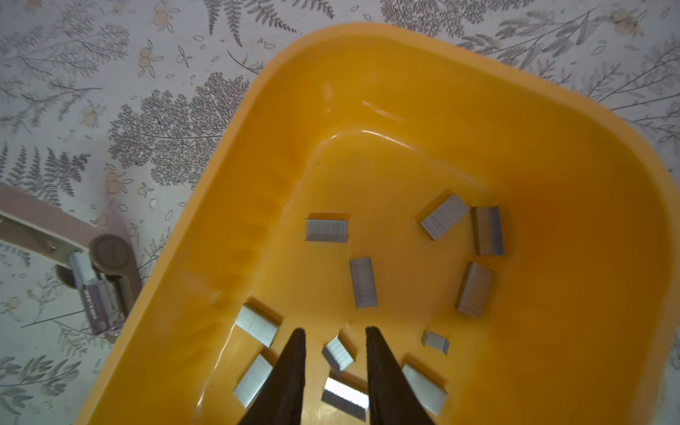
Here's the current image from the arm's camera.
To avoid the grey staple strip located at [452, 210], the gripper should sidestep left.
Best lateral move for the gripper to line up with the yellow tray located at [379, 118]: right.
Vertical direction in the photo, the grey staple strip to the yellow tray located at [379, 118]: up.
